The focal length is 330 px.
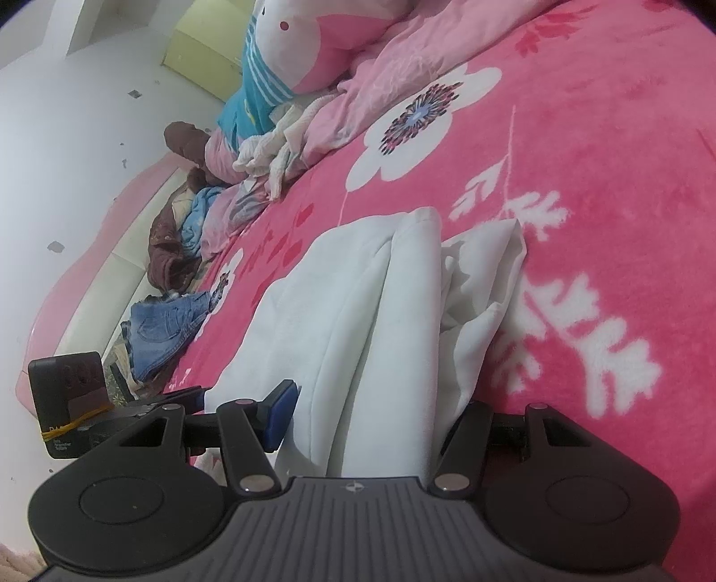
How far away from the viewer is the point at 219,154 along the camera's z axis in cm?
114.2

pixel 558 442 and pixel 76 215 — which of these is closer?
pixel 558 442

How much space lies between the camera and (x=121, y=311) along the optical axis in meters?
1.10

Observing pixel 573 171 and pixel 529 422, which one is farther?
pixel 573 171

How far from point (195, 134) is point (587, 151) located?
1329mm

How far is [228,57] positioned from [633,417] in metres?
2.40

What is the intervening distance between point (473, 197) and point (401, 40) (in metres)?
0.44

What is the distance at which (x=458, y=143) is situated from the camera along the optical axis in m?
0.24

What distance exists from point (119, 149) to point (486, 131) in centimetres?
192.2

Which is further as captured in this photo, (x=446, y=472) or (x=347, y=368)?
(x=347, y=368)

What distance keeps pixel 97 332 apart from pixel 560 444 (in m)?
1.41

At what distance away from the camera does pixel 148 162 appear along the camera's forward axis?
143.4 cm

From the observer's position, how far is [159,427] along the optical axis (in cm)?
7.5

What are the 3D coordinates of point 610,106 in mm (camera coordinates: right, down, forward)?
(149, -117, 125)

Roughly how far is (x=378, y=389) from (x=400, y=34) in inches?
23.02

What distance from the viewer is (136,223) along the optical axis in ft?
4.07

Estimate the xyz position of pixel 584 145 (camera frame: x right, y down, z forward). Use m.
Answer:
(0.122, -0.086, 0.132)

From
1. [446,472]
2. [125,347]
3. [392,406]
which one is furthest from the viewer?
[125,347]

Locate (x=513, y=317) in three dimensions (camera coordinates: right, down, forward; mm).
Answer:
(63, 4, 124)

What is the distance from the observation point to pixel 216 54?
1.57 meters

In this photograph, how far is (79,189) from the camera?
3.716 ft

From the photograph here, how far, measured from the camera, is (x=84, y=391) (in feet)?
0.58

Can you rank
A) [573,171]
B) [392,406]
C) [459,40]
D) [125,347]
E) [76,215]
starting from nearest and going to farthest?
[392,406] → [573,171] → [459,40] → [125,347] → [76,215]
